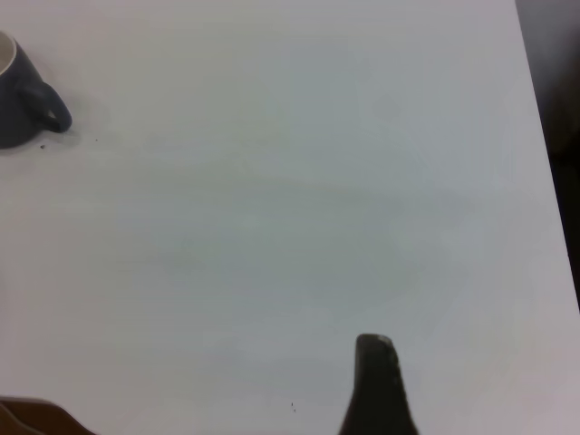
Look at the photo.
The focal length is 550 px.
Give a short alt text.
A mostly empty pale tabletop seen from above, with part of a dark mug at the upper left edge.

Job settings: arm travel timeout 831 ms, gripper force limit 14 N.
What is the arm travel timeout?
The arm travel timeout is 831 ms.

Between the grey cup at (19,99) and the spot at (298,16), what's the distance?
Measured in 3D, the distance from the grey cup at (19,99) to the spot at (298,16) is 0.330 m.

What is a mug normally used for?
Holding drinks

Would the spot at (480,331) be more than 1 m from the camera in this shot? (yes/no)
no

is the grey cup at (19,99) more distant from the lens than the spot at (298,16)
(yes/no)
no

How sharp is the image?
Slightly soft and blurry

